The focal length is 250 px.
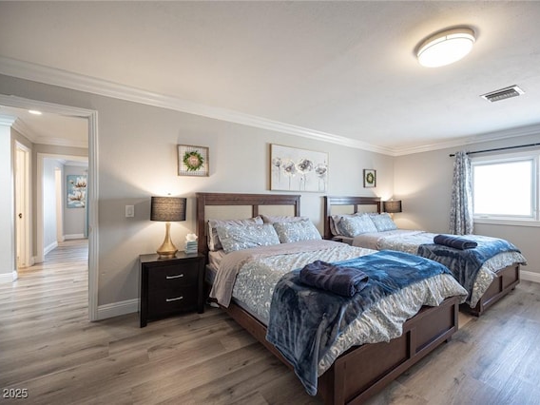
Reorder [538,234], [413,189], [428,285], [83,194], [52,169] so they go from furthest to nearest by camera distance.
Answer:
[83,194] > [52,169] > [413,189] > [538,234] > [428,285]

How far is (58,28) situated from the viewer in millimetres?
1821

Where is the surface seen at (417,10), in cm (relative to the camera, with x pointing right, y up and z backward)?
(93, 120, -152)

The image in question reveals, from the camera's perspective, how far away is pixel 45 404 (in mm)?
1583

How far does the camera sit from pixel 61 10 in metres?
1.65

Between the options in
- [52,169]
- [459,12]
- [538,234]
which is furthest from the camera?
[52,169]

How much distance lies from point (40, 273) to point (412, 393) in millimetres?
5513

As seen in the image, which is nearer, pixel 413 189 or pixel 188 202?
pixel 188 202

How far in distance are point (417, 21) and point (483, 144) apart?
3.91m

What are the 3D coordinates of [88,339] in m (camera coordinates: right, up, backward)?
(-1.65, -1.25, -2.31)

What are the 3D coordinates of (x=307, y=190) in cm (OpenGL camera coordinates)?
(65, 21, -421)

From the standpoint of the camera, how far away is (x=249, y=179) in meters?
3.63

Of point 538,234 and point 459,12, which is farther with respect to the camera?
point 538,234

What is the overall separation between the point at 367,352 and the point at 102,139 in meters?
3.11

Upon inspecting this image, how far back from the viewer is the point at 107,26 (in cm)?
177

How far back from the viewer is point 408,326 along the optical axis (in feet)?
5.69

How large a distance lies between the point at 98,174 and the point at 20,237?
3491 mm

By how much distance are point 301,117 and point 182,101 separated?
1.61 meters

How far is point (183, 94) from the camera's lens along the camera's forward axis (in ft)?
9.49

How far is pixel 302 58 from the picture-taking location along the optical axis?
2081mm

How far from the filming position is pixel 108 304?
2.73 metres

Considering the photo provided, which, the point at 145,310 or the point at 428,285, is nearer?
the point at 428,285

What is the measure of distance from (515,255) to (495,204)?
139 cm
